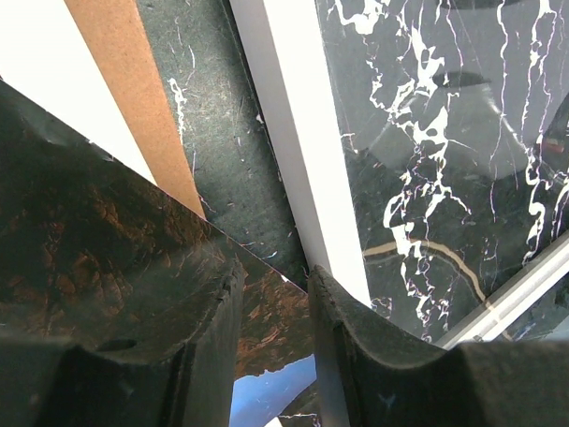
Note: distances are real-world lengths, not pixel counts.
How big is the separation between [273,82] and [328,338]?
101mm

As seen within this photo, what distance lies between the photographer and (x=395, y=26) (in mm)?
187

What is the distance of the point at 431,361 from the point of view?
3.9cm

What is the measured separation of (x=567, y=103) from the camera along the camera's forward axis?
11.84 inches

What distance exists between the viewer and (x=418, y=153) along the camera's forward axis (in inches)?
9.10

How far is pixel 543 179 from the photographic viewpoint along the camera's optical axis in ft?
1.08

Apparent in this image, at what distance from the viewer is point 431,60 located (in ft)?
0.68

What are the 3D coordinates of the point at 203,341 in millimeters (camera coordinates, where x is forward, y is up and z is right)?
(76, -24, -15)

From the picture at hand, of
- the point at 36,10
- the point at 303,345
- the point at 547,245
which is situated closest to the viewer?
the point at 36,10

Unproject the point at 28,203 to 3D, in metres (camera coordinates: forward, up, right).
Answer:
(0.130, 0.003, -0.083)

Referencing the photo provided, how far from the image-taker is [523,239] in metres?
0.35

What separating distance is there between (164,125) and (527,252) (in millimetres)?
354

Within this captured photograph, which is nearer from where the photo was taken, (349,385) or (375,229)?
(349,385)

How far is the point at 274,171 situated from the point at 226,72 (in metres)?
0.05

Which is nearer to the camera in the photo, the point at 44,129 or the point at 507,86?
the point at 44,129

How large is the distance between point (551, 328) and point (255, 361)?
18.09 inches

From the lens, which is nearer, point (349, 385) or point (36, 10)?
point (349, 385)

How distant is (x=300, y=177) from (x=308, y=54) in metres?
0.05

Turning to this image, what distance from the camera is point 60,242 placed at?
0.459 ft

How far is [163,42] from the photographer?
0.14 metres

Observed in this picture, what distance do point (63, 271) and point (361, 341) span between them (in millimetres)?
117

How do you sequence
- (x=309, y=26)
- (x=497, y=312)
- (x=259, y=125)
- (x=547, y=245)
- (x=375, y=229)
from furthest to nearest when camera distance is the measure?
1. (x=547, y=245)
2. (x=497, y=312)
3. (x=375, y=229)
4. (x=259, y=125)
5. (x=309, y=26)

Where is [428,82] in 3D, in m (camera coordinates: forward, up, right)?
(0.213, 0.068, 0.075)
